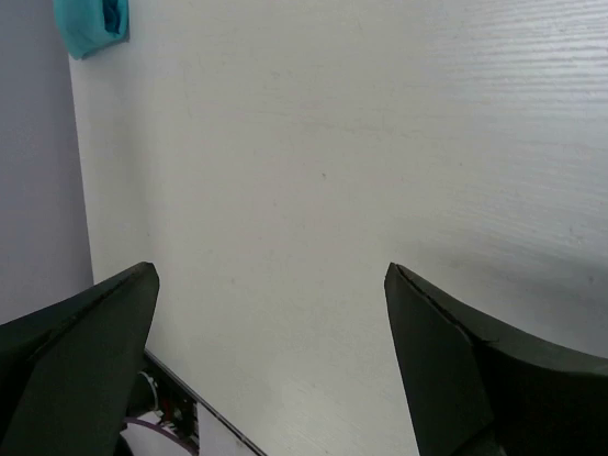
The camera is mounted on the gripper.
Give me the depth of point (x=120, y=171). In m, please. 0.644
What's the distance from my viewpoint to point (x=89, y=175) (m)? 0.741
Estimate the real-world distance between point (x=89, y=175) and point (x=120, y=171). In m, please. 0.138
